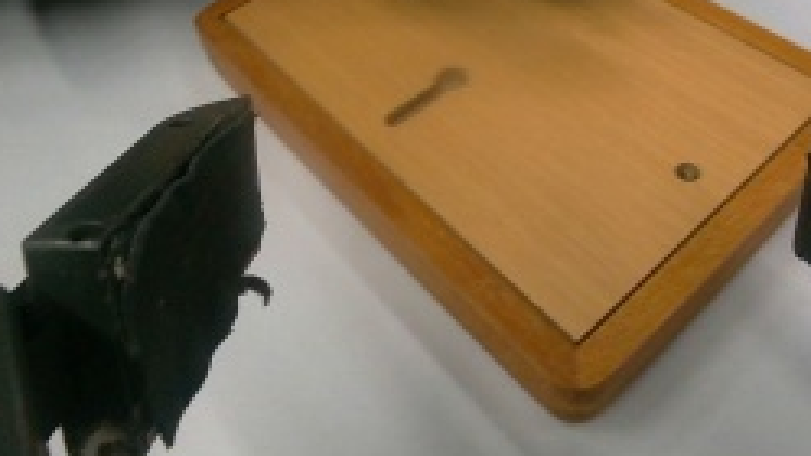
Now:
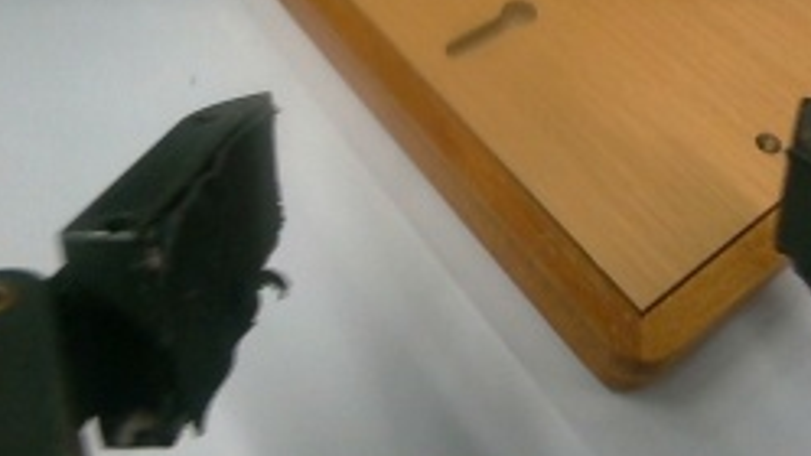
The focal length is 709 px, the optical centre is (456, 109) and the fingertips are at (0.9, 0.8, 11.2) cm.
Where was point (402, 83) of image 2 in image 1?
[347, 155]
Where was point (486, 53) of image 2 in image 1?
[423, 120]
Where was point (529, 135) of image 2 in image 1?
[465, 190]
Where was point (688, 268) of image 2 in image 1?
[618, 297]
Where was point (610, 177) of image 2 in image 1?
[542, 220]
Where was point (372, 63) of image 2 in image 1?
[318, 140]
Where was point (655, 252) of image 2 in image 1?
[587, 286]
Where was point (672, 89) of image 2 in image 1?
[597, 133]
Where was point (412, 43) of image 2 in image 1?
[354, 118]
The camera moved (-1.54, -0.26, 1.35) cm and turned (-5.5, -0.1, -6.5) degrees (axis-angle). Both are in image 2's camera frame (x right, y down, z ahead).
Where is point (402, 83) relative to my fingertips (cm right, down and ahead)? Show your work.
In image 1: (347, 155)
Lens distortion: small
Corrected for the turn = (347, 155) rotated by (5.5, 0.1, 6.5) degrees = (348, 74)
Shift in x = 348 - 402 = -54 px
Pixels from centre = 348 - 456 = -108 px
Depth = (focal length · move right - pixels from centre · move ahead) / shift = (709 · (-1.54) - (-108) · 1.35) / (-54) = (-1091.86 - (-145.8)) / (-54) = -946.06 / (-54) = 17.5 cm
Right of the camera = (x - centre x) · depth / focal length = (402 - 456) · 17.5 / 709 = -1.3 cm
Down from the camera = (y - centre y) · depth / focal length = (83 - 109) · 17.5 / 709 = -0.6 cm
Offset = (right, down, depth) - fingertips = (-1.3, -0.6, 17.5) - (0.9, 0.8, 11.2) = (-2.2, -1.4, 6.3) cm
Would closing now pinch that exact spot? no
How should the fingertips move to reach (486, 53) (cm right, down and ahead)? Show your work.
In image 1: (423, 120)
Lens distortion: small
Corrected for the turn = (423, 120) rotated by (5.5, 0.1, 6.5) degrees = (427, 48)
Shift in x = 427 - 486 = -59 px
Pixels from centre = 427 - 456 = -29 px
Depth = (focal length · move right - pixels from centre · move ahead) / shift = (709 · (-1.54) - (-29) · 1.35) / (-59) = (-1091.86 - (-39.15)) / (-59) = -1052.71 / (-59) = 17.8 cm
Right of the camera = (x - centre x) · depth / focal length = (486 - 456) · 17.8 / 709 = 0.8 cm
Down from the camera = (y - centre y) · depth / focal length = (53 - 109) · 17.8 / 709 = -1.4 cm
Offset = (right, down, depth) - fingertips = (0.8, -1.4, 17.8) - (0.9, 0.8, 11.2) = (-0.1, -2.2, 6.6) cm
Would closing now pinch that exact spot? no
